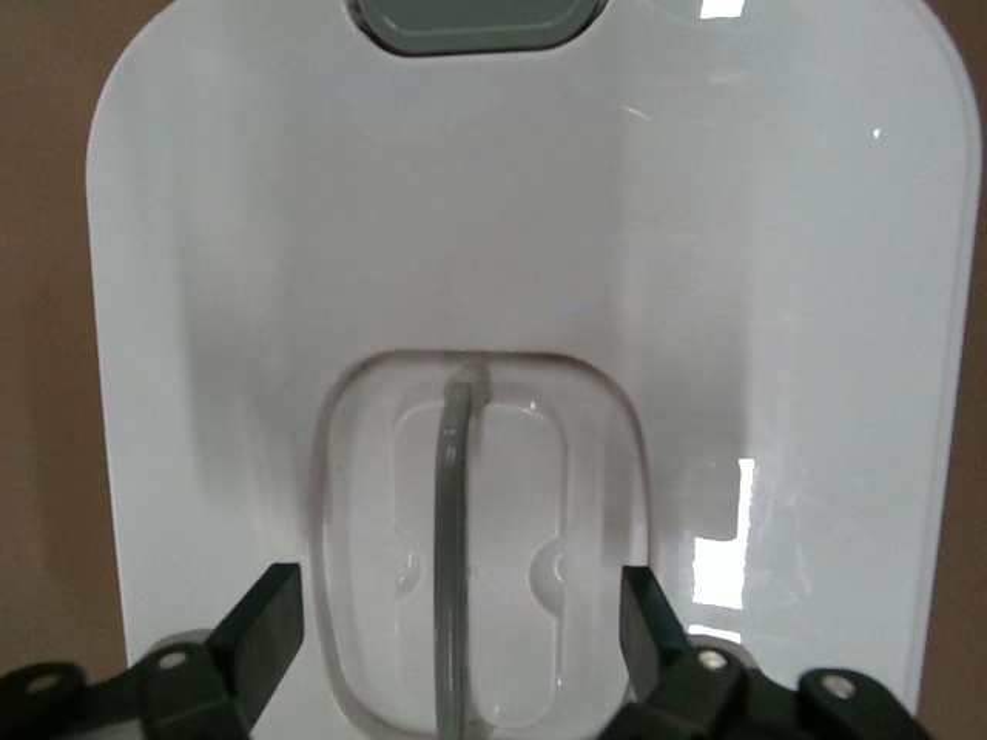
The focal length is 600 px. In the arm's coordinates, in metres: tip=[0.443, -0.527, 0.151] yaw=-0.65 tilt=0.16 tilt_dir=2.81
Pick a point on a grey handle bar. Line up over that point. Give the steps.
Grey handle bar: pixel (451, 526)
Spot straight below the gripper: (466, 589)
Offset right in the image: about -0.005 m
Offset up in the image: about 0.019 m
Image right, in the arm's axes = (cos(yaw), sin(yaw)) = (cos(-0.65), sin(-0.65)) = (0.796, -0.605)
Image up, in the arm's axes = (-sin(yaw), cos(yaw)) = (0.605, 0.796)
Move = offset right * image right + offset up * image up = -0.005 * (0.796, -0.605) + 0.019 * (0.605, 0.796) = (0.008, 0.018) m
Goal = tip + move = (0.443, -0.527) + (0.008, 0.018) = (0.451, -0.509) m
Distance to move = sqrt(0.008^2 + 0.018^2) = 0.01970 m
Lined up before moving (within 0.02 m)? 0.01970 < 0.02, so yes
